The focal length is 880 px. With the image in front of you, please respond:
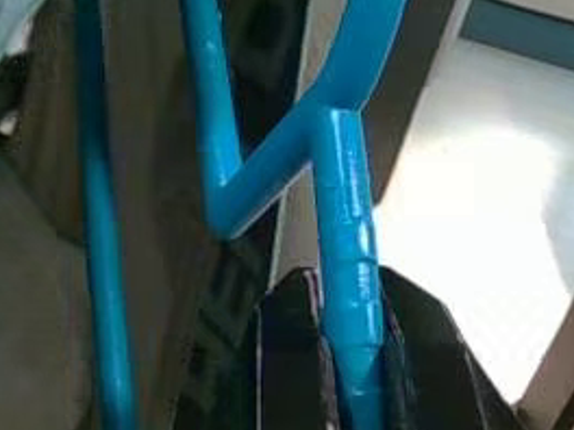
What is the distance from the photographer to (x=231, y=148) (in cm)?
12.7

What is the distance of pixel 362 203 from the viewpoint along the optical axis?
0.297 feet

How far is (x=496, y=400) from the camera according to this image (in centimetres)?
8.1

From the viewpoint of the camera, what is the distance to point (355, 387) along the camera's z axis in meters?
0.081

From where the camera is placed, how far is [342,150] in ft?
0.308

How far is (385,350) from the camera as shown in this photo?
0.084 meters

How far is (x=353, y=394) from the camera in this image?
8.1cm

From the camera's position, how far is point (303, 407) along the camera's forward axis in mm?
77

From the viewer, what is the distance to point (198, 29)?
13.7 cm
